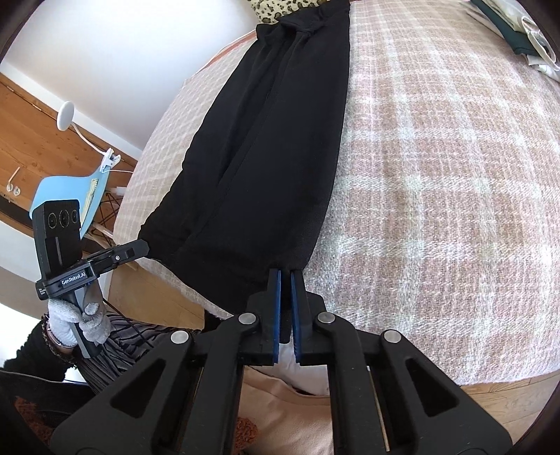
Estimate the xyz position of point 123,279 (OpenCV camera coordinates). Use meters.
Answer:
(-1.153, 0.421, 1.221)

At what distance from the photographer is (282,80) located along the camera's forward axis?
20.4 centimetres

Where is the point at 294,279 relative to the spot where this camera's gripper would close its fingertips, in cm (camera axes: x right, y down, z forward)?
(0.5, -0.6, -1.9)

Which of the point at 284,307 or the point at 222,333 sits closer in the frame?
the point at 222,333

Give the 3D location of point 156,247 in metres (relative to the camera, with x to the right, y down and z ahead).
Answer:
(-0.133, 0.028, 0.202)

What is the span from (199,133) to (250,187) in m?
0.146

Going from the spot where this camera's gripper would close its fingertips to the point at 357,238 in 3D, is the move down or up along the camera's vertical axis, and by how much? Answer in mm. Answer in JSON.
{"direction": "up", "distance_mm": 27}

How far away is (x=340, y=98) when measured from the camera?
15.7cm

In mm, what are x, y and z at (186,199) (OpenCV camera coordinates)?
(-100, -23, 209)

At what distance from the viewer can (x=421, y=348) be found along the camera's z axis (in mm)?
81

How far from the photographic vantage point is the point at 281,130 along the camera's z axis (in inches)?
6.86

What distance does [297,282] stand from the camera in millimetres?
106

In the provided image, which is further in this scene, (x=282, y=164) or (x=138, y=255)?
(x=138, y=255)

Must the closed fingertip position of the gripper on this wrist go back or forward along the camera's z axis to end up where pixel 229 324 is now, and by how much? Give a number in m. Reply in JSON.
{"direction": "back", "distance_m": 0.054}

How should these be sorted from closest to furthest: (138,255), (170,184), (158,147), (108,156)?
(138,255) < (170,184) < (158,147) < (108,156)

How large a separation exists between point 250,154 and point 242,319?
0.463 ft

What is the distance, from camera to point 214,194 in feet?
0.621

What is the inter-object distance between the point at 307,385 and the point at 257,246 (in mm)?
455

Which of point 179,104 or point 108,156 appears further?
point 108,156

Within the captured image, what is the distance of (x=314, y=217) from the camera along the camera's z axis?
13.4 centimetres

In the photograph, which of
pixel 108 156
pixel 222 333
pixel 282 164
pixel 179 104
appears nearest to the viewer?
pixel 222 333

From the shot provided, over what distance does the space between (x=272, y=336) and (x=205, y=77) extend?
58.6 centimetres

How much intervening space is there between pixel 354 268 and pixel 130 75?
124.5 cm

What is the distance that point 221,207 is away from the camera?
17.5 cm

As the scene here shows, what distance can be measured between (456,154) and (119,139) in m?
1.922

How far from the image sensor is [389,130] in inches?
5.22

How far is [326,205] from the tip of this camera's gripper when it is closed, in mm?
54
